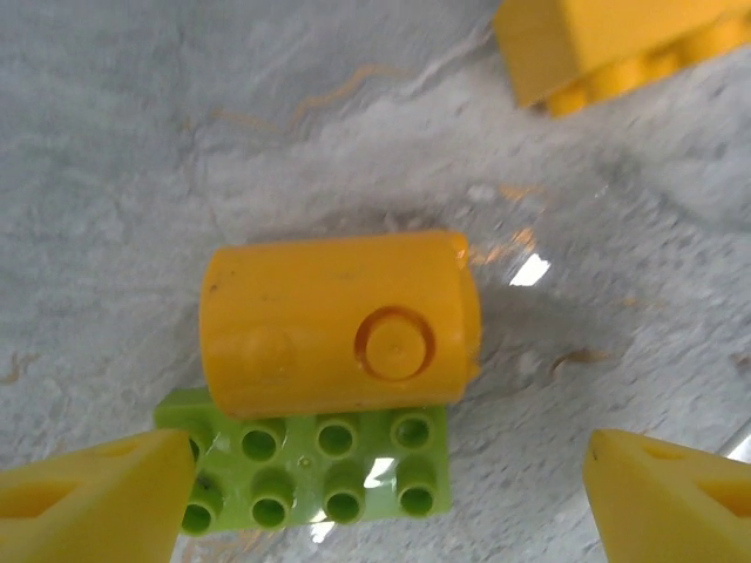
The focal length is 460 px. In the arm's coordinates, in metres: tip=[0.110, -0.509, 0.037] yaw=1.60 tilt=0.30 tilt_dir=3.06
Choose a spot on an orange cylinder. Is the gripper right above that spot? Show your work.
Orange cylinder: pixel (364, 323)
Spot straight below the gripper: (386, 441)
Error right in the picture ≈ -0.004 m
Error up in the picture ≈ 0.031 m
Picture right, in the arm's axes = (cos(yaw), sin(yaw)) = (cos(1.60), sin(1.60)) = (-0.029, 1.000)
Picture up, in the arm's axes = (-sin(yaw), cos(yaw)) = (-1.000, -0.029)
Move = error right × picture right + error up × picture up = -0.004 × (-0.029, 1.000) + 0.031 × (-1.000, -0.029) = (-0.031, -0.005) m
Goal = tip + move = (0.110, -0.509) + (-0.031, -0.005) = (0.079, -0.514) m
Distance to move = √((-0.031)² + (-0.005)²) = 0.031 m
Lined up (within 0.02 m)? 0.031 ≥ 0.02, so no
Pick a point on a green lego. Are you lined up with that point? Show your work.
Green lego: pixel (272, 474)
Spot straight below the gripper: (386, 441)
Error right in the picture ≈ -0.025 m
Error up in the picture ≈ -0.008 m
Picture right, in the arm's axes = (cos(yaw), sin(yaw)) = (cos(1.60), sin(1.60)) = (-0.029, 1.000)
Picture up, in the arm's axes = (-sin(yaw), cos(yaw)) = (-1.000, -0.029)
Move = error right × picture right + error up × picture up = -0.025 × (-0.029, 1.000) + (-0.008) × (-1.000, -0.029) = (0.009, -0.025) m
Goal = tip + move = (0.110, -0.509) + (0.009, -0.025) = (0.119, -0.534) m
Distance to move = √(0.009² + (-0.025)²) = 0.027 m
Lined up (within 0.02 m)? 0.027 ≥ 0.02, so no
